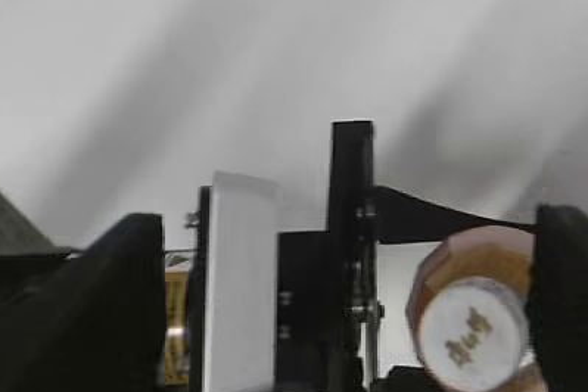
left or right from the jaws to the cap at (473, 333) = Right.
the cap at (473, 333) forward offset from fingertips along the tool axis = 5.6 centimeters.
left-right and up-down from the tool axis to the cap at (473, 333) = Right: 3.5 centimeters / down: 6.4 centimeters.
